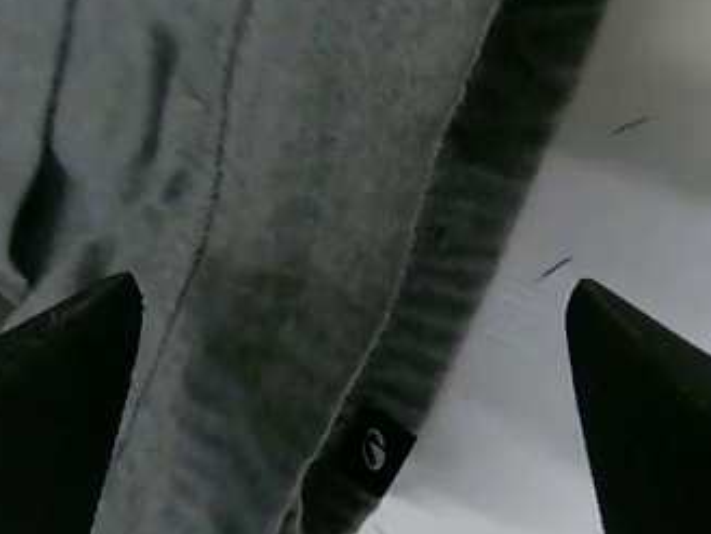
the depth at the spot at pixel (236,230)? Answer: 0.164 meters
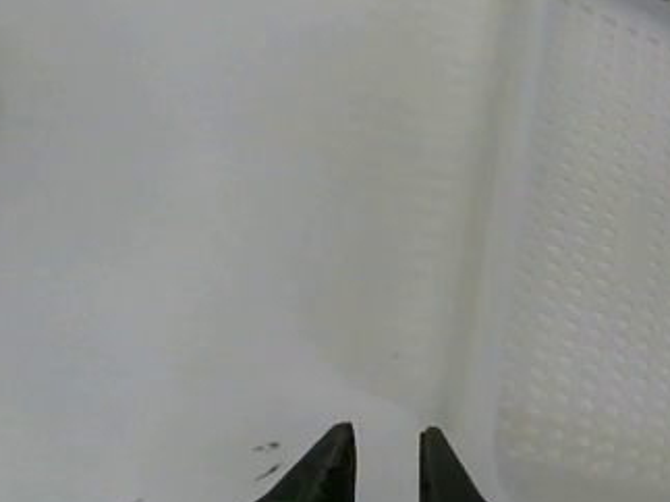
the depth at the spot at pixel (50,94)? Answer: 0.359 meters
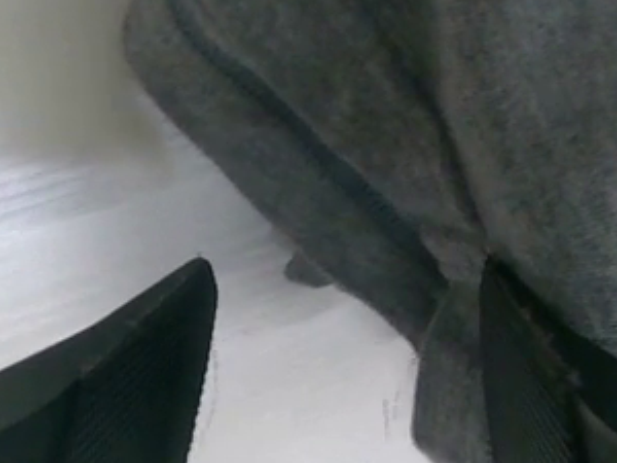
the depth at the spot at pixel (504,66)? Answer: 0.118 meters
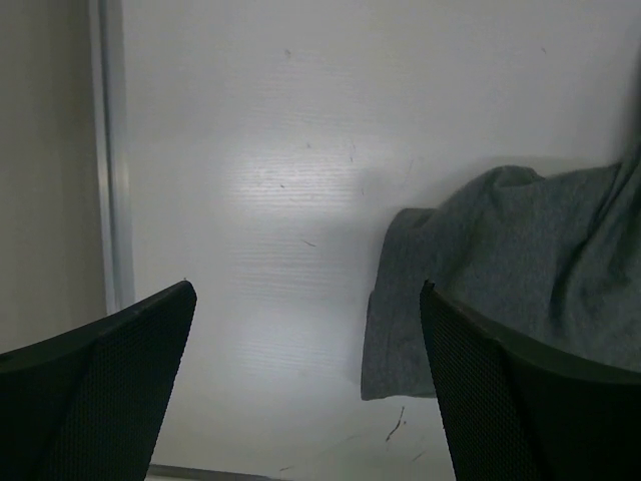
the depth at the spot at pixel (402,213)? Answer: 0.348 meters
